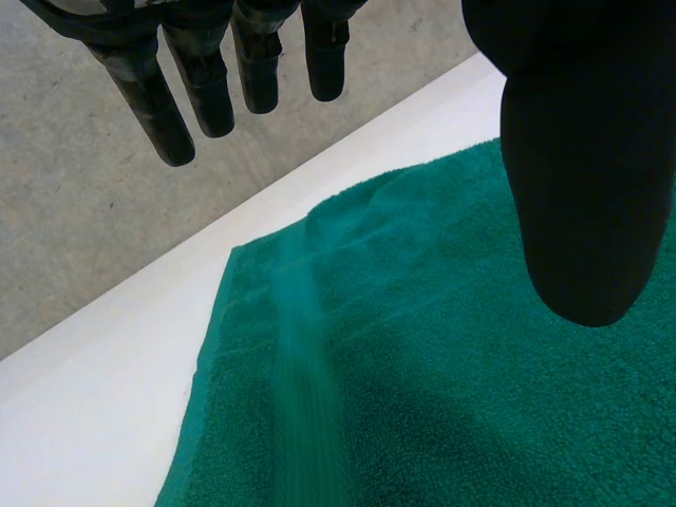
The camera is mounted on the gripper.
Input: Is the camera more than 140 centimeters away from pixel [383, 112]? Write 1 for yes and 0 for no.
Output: 0
